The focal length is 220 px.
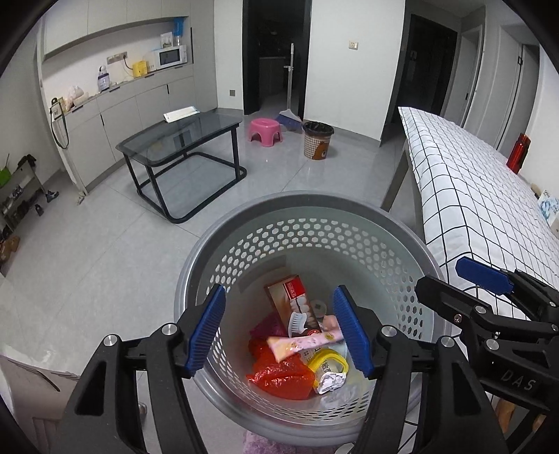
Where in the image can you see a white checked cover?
(472, 195)

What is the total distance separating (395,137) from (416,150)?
246.8 centimetres

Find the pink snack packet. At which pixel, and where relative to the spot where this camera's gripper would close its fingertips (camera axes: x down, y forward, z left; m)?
(303, 343), offset (0.122, 0.147, -0.034)

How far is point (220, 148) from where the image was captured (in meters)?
1.793

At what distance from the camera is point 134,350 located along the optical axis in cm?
6.1

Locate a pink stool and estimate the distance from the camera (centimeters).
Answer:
[265, 129], 173.8 centimeters

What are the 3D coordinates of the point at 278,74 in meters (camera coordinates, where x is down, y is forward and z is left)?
(-2.408, 2.604, 0.021)

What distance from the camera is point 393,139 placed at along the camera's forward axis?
88.30 inches

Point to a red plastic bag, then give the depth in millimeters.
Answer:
(279, 375), 236 millimeters

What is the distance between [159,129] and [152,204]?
1.721ft

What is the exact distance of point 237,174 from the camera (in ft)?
4.687

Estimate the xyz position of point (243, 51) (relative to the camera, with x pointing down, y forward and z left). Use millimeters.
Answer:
(-2165, 1828, 435)

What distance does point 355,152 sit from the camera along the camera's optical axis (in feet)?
6.123

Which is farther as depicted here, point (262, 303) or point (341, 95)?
point (341, 95)

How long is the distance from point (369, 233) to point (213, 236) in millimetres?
189

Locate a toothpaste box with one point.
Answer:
(292, 297)

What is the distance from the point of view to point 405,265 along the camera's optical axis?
225mm

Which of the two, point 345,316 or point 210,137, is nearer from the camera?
point 345,316

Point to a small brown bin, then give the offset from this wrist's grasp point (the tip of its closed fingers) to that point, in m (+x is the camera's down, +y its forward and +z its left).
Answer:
(316, 140), offset (-0.773, 1.442, -0.288)

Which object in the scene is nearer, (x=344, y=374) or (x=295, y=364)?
(x=295, y=364)

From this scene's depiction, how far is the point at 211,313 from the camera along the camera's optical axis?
9.1cm

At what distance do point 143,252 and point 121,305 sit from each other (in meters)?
0.336

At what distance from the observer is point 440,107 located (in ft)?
7.142
